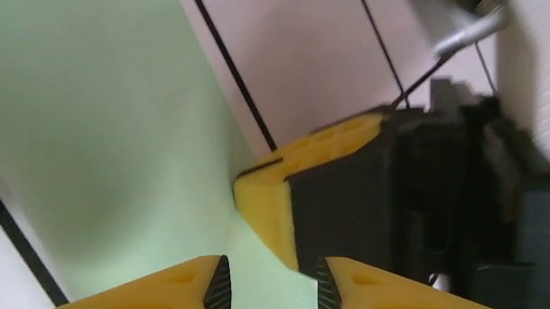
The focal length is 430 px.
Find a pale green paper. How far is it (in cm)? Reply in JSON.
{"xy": [74, 63], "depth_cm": 14.6}
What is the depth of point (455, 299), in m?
0.070
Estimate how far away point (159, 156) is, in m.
0.160
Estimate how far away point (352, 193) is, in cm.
13.4
